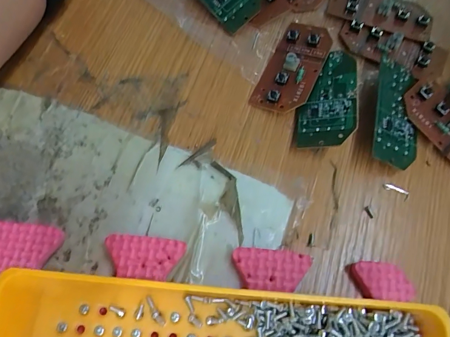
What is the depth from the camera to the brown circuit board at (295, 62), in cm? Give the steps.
Opposite edges: (315, 26), (272, 111)
Real size across the line of sight ~ 5.2 cm
Apparent size = sqrt((315 - 272)**2 + (111 - 26)**2) = 95 px
Focal length ~ 350 px
Depth = focal length * real size / apparent size = 350 * 5.2 / 95 = 19.2 cm
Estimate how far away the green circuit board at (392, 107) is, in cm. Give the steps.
Opposite edges: (401, 65), (393, 166)
Real size across the line of sight ~ 5.3 cm
Apparent size = sqrt((401 - 393)**2 + (166 - 65)**2) = 101 px
Depth = focal length * real size / apparent size = 350 * 5.3 / 101 = 18.4 cm
